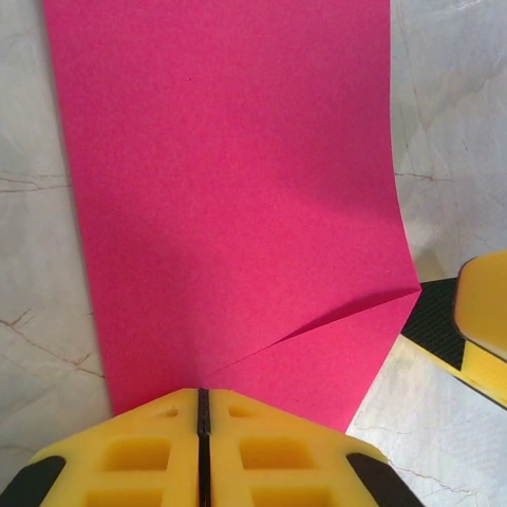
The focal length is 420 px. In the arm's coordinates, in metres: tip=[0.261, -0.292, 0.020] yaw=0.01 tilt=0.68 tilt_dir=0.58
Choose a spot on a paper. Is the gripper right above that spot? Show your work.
Paper: pixel (225, 121)
Going straight down, the gripper lands at: (197, 407)
Offset right in the picture ≈ 0.007 m
Offset up in the picture ≈ 0.064 m
Picture right, in the arm's axes = (cos(yaw), sin(yaw)) = (cos(0.01), sin(0.01)) = (1.000, 0.010)
Picture up, in the arm's axes = (-sin(yaw), cos(yaw)) = (-0.010, 1.000)
Move = offset right * picture right + offset up * picture up = 0.007 * (1.000, 0.010) + 0.064 * (-0.010, 1.000) = (0.006, 0.064) m
Goal = tip + move = (0.261, -0.292) + (0.006, 0.064) = (0.267, -0.228) m
Length of the move = sqrt(0.006^2 + 0.064^2) = 0.064 m
Lined up (within 0.02 m)? 0.064 >= 0.02, so no
